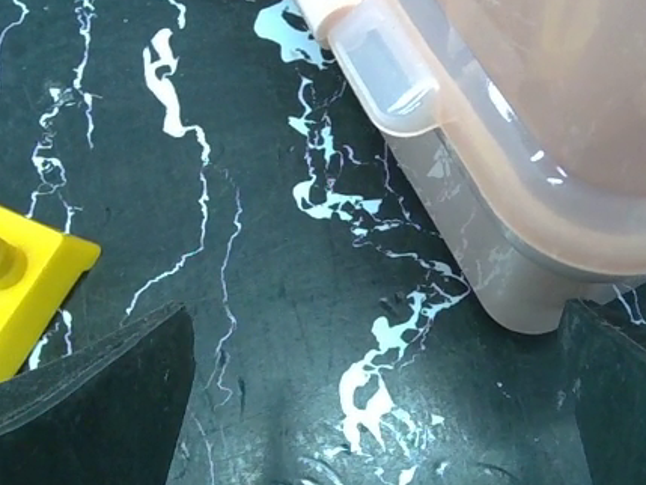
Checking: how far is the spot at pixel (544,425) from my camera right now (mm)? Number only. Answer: 192
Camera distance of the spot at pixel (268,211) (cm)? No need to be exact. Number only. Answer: 23
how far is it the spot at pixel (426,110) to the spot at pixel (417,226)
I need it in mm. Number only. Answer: 100
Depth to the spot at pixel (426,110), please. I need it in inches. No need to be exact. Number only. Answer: 5
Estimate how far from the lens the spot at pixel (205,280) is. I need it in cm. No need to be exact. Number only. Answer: 22
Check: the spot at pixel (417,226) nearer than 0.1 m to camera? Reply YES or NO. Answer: NO
